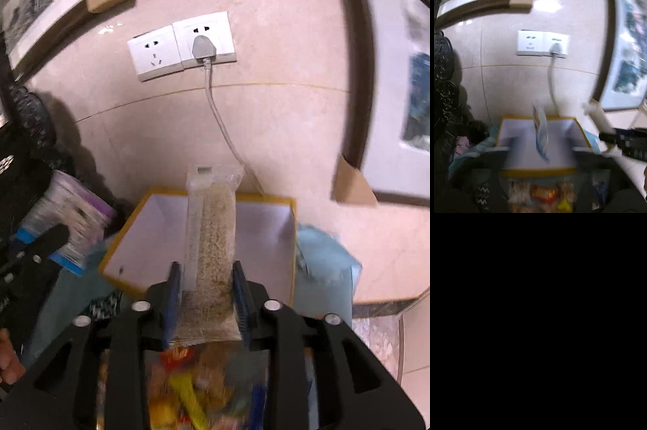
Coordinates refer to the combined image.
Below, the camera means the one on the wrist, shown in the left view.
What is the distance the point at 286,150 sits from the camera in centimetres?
33.1

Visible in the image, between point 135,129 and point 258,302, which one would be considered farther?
point 135,129

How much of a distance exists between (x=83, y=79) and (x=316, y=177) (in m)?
0.514

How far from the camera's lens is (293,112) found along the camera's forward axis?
277 millimetres

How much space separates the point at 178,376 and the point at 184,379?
12 mm

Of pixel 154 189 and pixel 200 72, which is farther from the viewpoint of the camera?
pixel 154 189

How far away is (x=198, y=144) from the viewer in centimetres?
36.5

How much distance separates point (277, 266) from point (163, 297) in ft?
1.104

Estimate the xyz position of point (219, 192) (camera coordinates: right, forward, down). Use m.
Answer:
(0.003, 0.134, -0.015)

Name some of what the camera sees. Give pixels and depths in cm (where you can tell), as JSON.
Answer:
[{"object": "yellow box", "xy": [289, 291], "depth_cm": 25.3}, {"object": "purple-and-blue packet", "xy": [77, 215]}]

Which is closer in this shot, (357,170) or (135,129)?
(357,170)

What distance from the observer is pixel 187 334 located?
4.09 inches

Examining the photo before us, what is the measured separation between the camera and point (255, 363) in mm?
272

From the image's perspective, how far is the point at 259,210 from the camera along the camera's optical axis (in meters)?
0.399

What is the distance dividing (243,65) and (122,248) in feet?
1.286

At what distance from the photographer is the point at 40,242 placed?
11.0 centimetres

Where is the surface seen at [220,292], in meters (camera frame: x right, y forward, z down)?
(0.003, 0.107, 0.042)

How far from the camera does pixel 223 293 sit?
0.107 metres
